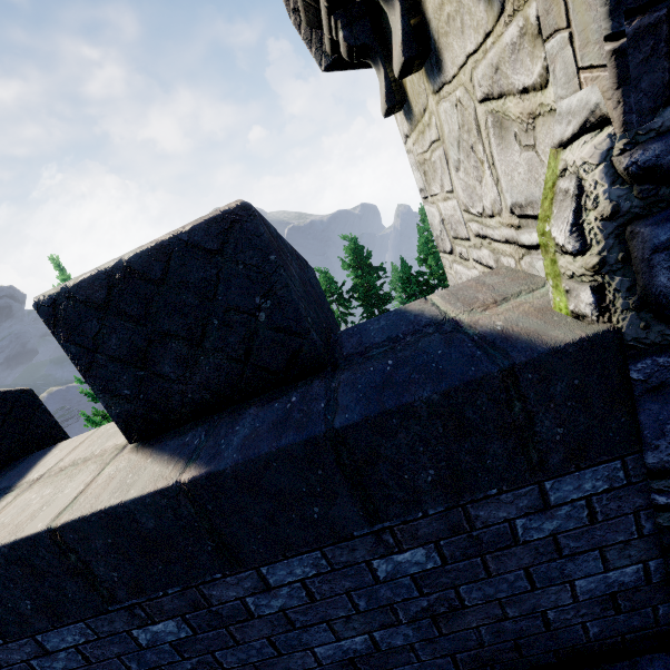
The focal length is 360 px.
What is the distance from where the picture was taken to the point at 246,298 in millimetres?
1900

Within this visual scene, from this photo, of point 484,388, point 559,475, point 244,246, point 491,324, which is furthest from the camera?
point 244,246

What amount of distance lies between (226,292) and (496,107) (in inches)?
64.3

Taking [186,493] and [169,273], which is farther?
[169,273]

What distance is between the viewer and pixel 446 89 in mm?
2259

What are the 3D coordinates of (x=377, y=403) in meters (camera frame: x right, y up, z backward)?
(0.17, -0.28, -1.42)

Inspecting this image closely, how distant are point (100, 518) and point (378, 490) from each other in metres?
1.24

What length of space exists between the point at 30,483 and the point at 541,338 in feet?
10.2

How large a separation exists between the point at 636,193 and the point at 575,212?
0.15 meters

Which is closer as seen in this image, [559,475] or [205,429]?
[559,475]

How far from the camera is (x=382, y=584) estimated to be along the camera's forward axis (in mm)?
1655

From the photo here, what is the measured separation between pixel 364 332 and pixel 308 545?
1.27m

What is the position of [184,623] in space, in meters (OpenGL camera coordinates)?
(-0.76, -1.46, -1.78)

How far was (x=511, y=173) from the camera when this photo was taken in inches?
73.2

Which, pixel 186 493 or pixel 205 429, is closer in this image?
pixel 186 493

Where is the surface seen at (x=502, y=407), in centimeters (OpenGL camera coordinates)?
(64, -28, -135)

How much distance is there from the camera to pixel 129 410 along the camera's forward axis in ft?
6.98

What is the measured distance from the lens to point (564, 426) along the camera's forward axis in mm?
1368

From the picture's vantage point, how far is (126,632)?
5.94 ft

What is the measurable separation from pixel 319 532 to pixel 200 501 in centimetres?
54

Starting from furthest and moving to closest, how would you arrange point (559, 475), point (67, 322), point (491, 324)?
point (67, 322) → point (491, 324) → point (559, 475)

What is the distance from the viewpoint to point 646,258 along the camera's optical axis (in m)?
1.14

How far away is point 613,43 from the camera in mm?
965
